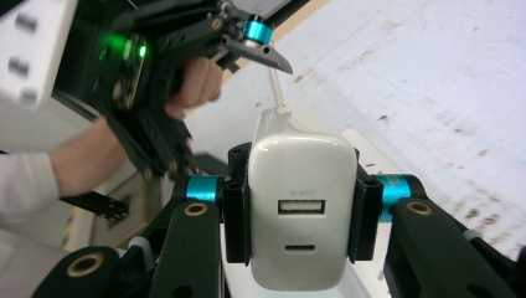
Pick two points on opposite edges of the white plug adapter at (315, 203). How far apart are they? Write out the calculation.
Physical size ≈ 2.9 cm
Edge pixels: (251, 197), (351, 207)
Size in pixels = √((351 - 251)² + (207 - 197)²) = 100 px
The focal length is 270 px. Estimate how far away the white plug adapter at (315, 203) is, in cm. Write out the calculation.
Distance from the camera = focal length · physical size / size in pixels = 270 · 2.9 / 100 = 7.8 cm
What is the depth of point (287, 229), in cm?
8.0
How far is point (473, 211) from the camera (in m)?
0.22
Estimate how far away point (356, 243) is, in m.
0.08
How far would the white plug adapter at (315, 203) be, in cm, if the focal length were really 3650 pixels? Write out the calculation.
Distance from the camera = focal length · physical size / size in pixels = 3650 · 2.9 / 100 = 105.8 cm
